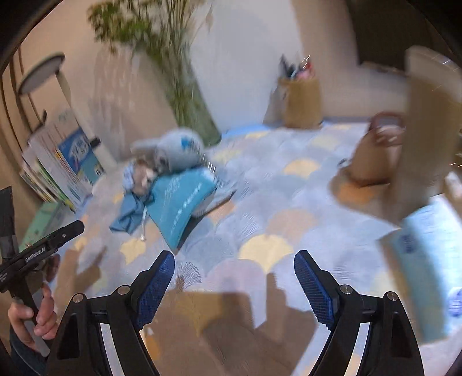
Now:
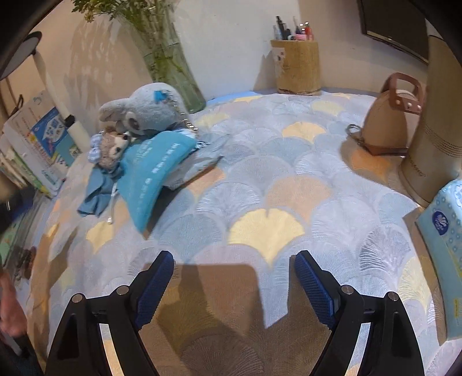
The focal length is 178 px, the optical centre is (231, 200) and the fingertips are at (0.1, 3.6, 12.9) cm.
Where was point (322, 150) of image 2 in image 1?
[314, 186]
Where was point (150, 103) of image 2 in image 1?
[178, 147]
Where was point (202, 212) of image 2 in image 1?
[219, 235]
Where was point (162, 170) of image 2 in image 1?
[192, 204]
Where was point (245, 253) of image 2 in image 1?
[250, 266]
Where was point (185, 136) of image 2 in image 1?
[207, 177]
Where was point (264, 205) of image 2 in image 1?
[265, 231]
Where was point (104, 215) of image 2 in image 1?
[136, 233]
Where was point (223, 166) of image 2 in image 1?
[235, 200]
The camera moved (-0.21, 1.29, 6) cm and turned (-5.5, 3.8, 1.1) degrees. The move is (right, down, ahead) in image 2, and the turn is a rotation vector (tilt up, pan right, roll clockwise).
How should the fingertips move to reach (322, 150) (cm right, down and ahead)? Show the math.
Match in image 1: (314, 186)
Lens distortion: too large to triangulate
Estimated depth ≈ 19.8 cm
Right of the camera ≈ 11.5 cm
Down from the camera ≈ -6.4 cm
From the fingertips = (right, down, depth) - fingertips = (11.5, -6.4, 19.8) - (0.1, 3.6, 12.9) = (11.4, -10.0, 6.9) cm
Is that point where the fingertips would close? no
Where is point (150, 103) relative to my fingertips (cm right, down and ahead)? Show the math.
Match in image 1: (178, 147)
Lens distortion: too large to triangulate
Estimated depth ≈ 17.2 cm
Right of the camera ≈ -9.6 cm
Down from the camera ≈ -11.5 cm
From the fingertips = (right, down, depth) - fingertips = (-9.6, -11.5, 17.2) - (0.1, 3.6, 12.9) = (-9.7, -15.1, 4.3) cm
Is that point where the fingertips would close? no
